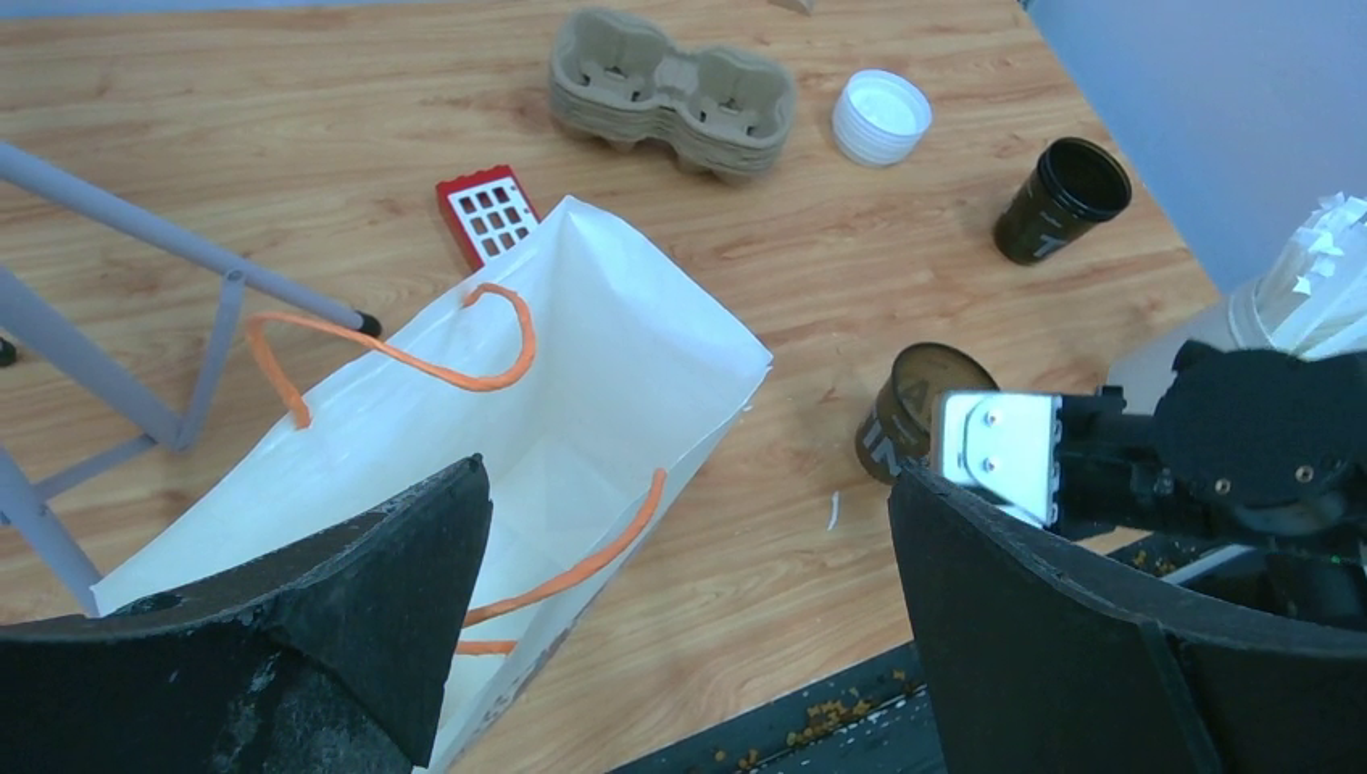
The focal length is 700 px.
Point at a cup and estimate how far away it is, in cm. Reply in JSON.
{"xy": [1074, 192], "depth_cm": 67.1}
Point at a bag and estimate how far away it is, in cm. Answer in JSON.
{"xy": [595, 426], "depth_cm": 44.4}
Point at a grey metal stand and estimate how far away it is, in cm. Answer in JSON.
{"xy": [36, 323], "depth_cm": 31.1}
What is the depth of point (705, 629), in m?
0.50
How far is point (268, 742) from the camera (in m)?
0.07
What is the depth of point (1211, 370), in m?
0.25
